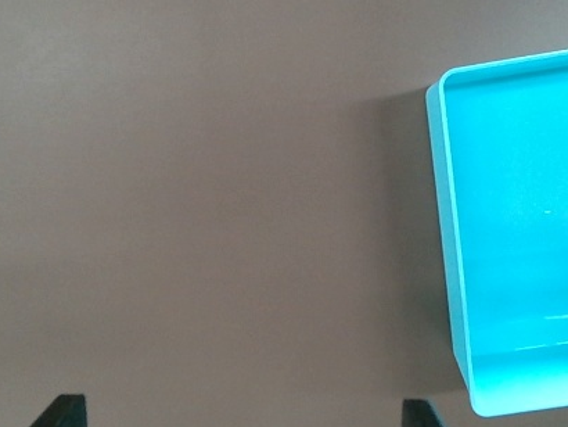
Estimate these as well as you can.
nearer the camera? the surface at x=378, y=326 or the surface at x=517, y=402 The surface at x=517, y=402
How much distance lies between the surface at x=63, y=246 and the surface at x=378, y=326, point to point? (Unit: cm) 35.6 cm
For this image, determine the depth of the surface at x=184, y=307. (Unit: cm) 59.2 cm
